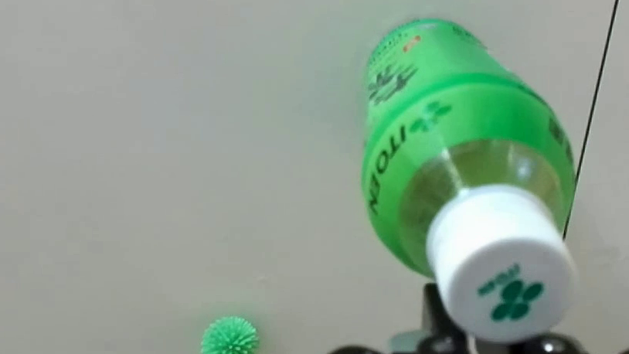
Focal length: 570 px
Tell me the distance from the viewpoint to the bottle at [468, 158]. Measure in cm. 14.3 cm.
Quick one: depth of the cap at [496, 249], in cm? 11.9 cm.
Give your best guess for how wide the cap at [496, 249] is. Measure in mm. 29 mm.
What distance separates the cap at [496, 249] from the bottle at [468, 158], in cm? 3.3 cm.
